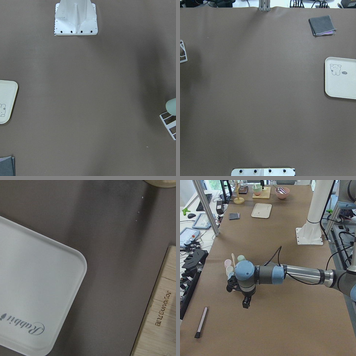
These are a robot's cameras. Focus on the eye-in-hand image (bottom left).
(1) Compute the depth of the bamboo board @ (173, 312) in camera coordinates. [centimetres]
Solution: 31.5 centimetres
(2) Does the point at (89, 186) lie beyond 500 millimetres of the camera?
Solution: No
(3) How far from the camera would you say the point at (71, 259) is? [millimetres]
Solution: 334 millimetres
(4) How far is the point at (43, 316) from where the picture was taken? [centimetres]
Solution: 33.7 centimetres
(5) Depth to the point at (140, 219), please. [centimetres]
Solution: 32.8 centimetres
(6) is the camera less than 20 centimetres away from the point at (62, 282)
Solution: No
